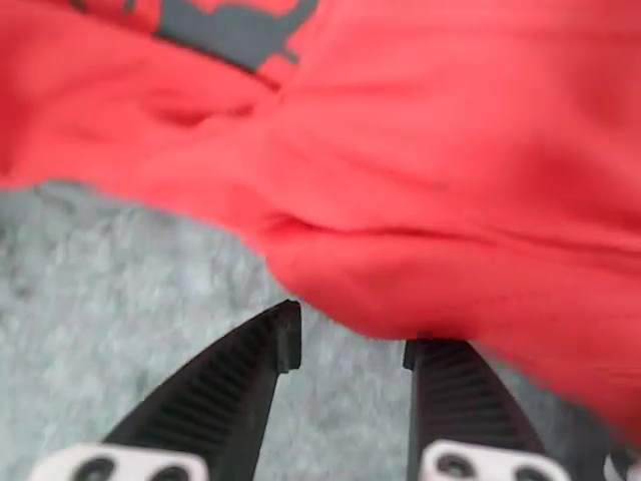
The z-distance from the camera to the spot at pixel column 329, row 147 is 0.11 m.
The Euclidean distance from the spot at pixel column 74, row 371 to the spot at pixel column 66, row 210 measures 0.05 m.
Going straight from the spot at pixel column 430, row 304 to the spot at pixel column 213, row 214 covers 0.06 m.
